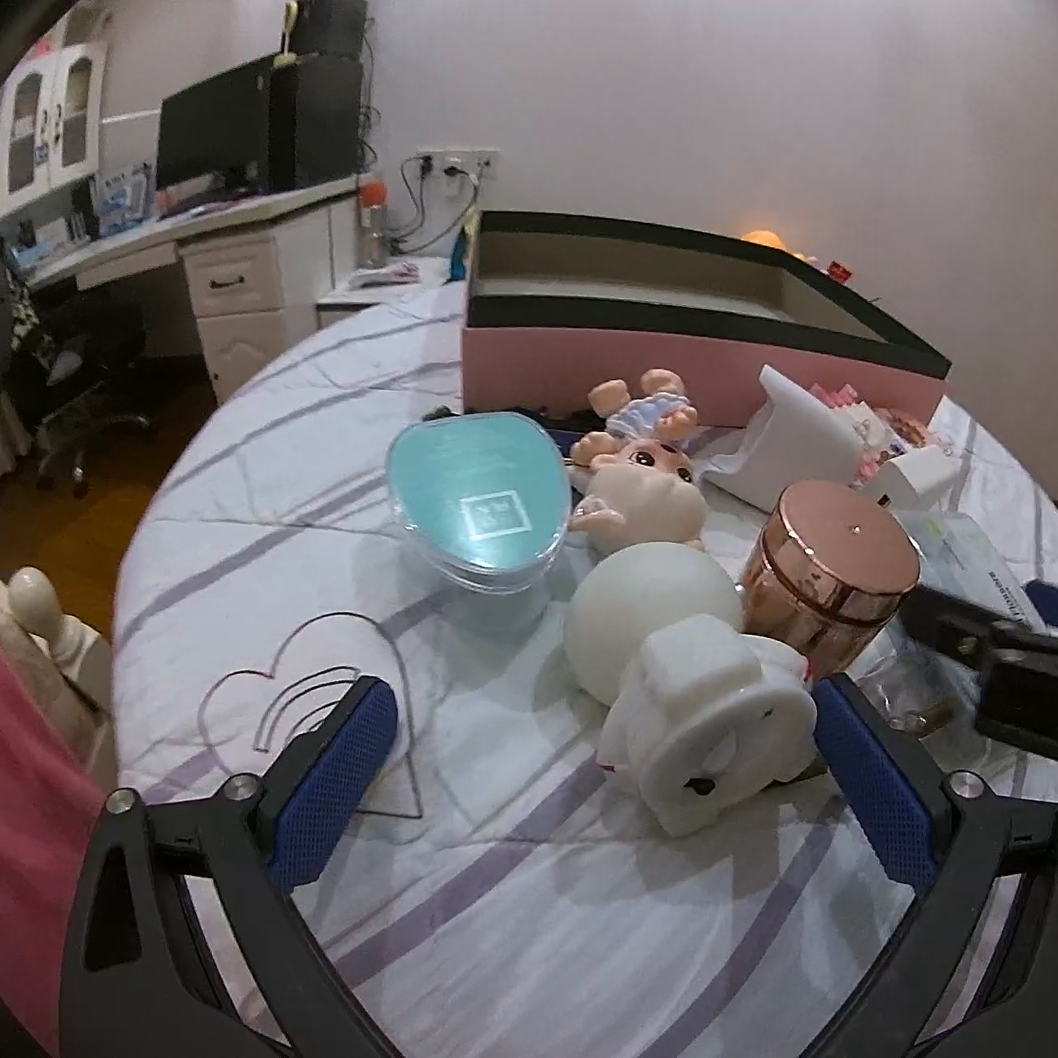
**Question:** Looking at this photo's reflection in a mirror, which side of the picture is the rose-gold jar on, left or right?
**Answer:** Left.

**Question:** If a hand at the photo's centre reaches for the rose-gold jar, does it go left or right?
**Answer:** Right.

